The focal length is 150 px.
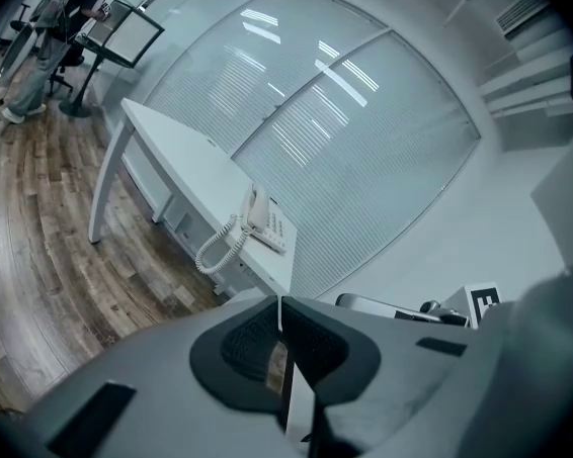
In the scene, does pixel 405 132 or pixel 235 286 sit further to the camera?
pixel 235 286

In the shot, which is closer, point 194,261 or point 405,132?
point 405,132

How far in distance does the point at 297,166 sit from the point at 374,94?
69.3cm

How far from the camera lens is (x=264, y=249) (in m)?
0.40

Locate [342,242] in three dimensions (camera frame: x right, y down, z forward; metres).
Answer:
(0.351, 0.084, 0.926)

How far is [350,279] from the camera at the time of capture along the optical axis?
38.16 inches

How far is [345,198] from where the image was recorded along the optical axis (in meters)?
0.86

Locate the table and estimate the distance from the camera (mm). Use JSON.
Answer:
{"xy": [174, 151], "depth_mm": 348}

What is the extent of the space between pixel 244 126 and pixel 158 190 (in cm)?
86.4

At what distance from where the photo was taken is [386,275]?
3.019ft

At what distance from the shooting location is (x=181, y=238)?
42.23 inches

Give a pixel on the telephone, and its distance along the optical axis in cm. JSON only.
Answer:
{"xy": [263, 223], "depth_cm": 38.0}

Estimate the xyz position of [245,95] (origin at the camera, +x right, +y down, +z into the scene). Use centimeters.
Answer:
(-25.6, -85.1, 75.7)

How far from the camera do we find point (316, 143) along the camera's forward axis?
808 millimetres

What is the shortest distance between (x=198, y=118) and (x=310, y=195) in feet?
3.09

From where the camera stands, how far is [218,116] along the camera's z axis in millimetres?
809

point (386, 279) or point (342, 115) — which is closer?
point (342, 115)

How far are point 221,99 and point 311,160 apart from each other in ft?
2.44

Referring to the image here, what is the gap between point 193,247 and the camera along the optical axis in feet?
3.57
